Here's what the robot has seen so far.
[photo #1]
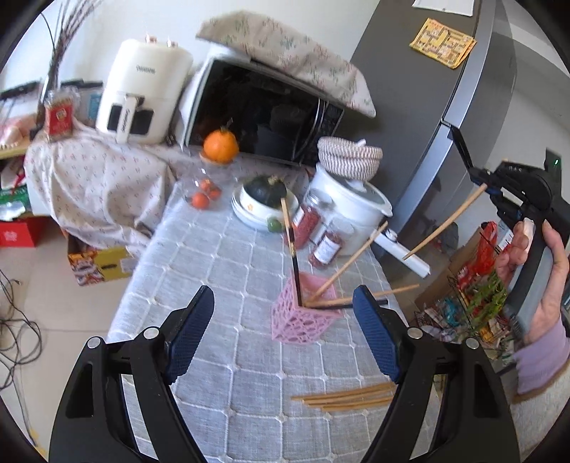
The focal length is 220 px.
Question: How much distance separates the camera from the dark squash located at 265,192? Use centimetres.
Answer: Close to 52.5 centimeters.

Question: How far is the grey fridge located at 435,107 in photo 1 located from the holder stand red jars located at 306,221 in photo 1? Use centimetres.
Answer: roughly 60.9 centimeters

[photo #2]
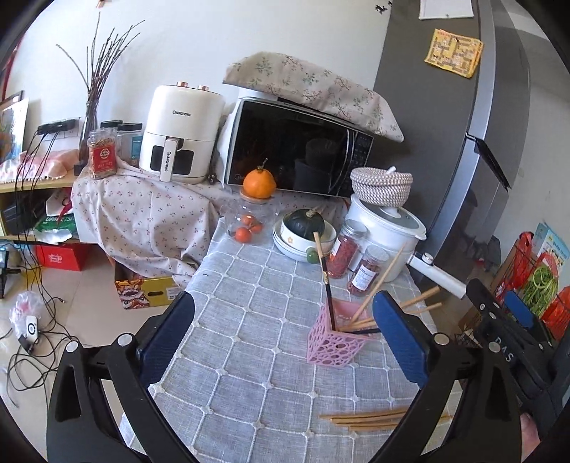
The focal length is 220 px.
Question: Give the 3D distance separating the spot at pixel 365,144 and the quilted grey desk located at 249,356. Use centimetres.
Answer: It's about 69.5 centimeters.

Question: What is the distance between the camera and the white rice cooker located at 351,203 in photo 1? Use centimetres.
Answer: That's 49.5 centimeters.

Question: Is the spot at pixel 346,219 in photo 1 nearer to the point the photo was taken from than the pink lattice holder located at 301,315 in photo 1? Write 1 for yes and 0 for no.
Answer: 0

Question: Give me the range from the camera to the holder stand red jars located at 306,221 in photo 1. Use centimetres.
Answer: The camera is 50.4 centimeters from the holder stand red jars located at 306,221 in photo 1.

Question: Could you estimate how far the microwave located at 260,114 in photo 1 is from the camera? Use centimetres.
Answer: I'd estimate 53.7 centimeters.

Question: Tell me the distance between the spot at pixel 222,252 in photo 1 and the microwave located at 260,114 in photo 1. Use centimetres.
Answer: My estimate is 38.3 centimeters.

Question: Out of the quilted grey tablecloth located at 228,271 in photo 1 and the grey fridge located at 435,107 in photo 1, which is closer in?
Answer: The quilted grey tablecloth is the nearer one.

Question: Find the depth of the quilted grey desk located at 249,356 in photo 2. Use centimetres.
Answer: The depth is 31.4 centimeters.

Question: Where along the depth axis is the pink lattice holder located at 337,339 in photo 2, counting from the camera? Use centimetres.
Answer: 28.8 centimeters, roughly.

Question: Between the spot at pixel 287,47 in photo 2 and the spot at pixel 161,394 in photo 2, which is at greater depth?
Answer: Looks like the spot at pixel 287,47 in photo 2.

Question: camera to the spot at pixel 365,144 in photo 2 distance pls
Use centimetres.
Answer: Somewhere near 66.5 centimeters.

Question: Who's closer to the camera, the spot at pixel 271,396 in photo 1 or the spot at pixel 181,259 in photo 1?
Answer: The spot at pixel 271,396 in photo 1 is closer to the camera.

